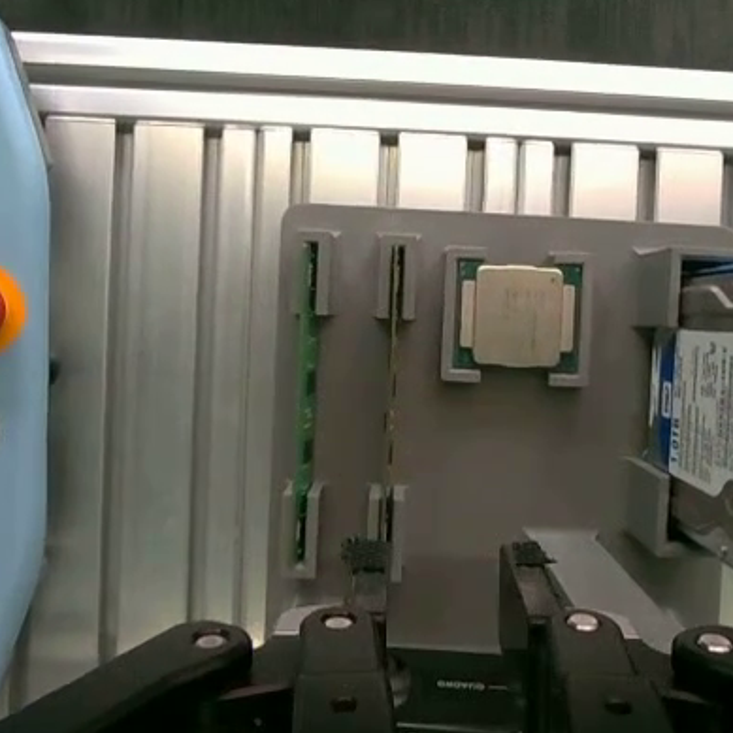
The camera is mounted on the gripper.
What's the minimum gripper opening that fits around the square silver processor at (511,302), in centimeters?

Looks like 4.4cm.

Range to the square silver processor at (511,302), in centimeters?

It's roughly 32.0cm from the lens.

